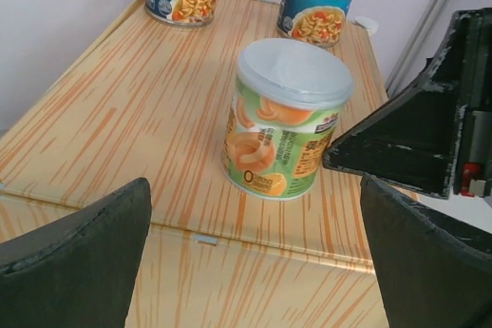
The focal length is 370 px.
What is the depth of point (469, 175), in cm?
20.2
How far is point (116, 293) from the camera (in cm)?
11.3
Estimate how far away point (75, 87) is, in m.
0.30
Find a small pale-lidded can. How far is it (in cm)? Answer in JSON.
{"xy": [293, 87], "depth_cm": 20.4}
